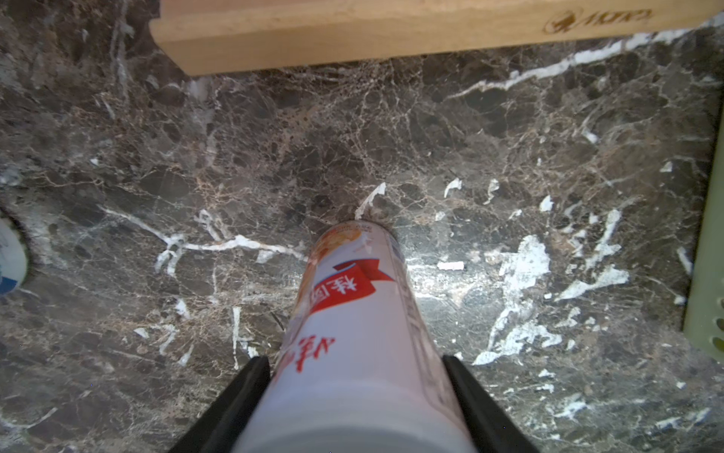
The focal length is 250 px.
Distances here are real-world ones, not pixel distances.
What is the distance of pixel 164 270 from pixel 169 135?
3.33 inches

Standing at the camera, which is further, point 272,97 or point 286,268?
point 286,268

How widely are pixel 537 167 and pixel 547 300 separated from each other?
0.303 ft

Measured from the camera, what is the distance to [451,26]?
3.26 inches

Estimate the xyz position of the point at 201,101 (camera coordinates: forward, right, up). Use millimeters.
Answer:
(141, -84, 65)

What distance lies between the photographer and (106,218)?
161 millimetres

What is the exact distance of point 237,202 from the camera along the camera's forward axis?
0.520ft

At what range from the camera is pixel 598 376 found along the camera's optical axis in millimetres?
205

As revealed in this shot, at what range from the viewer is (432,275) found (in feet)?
0.573

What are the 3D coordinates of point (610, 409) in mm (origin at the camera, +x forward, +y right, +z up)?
(216, 220, -147)

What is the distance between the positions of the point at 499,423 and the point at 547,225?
0.140m

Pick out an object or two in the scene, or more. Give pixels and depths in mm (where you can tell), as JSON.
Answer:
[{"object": "tabletop", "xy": [430, 137], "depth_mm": 147}, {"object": "sixth can", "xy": [352, 313]}]

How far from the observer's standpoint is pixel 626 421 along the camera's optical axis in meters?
0.221

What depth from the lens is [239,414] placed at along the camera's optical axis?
0.225 feet

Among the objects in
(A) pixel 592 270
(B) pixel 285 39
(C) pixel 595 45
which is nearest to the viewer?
(B) pixel 285 39

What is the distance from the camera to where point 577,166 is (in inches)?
5.99

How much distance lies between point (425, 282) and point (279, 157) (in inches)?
4.84

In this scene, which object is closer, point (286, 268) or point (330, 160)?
point (330, 160)
